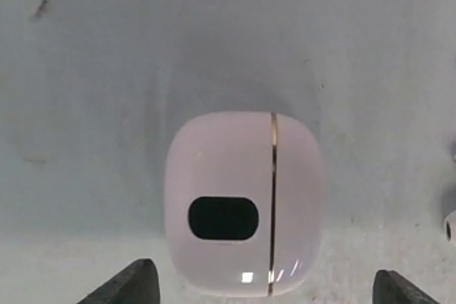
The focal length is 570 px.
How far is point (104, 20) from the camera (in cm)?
15.7
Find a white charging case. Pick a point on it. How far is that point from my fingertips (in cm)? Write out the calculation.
Where the fingertips would meet: pixel (260, 283), depth ≈ 14.9 cm
White charging case: pixel (244, 163), depth ≈ 14.8 cm
Ahead = object depth - fingertip depth = 14.8 - 14.9 = -0.1 cm
Right of the fingertips ≈ -0.4 cm
Down from the fingertips ≈ -3.2 cm
Distance = √(ahead² + right² + down²) = √((-0.1)² + (-0.4)² + (-3.2)²) = 3.2 cm
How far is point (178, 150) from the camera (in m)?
0.15
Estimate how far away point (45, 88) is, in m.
0.16
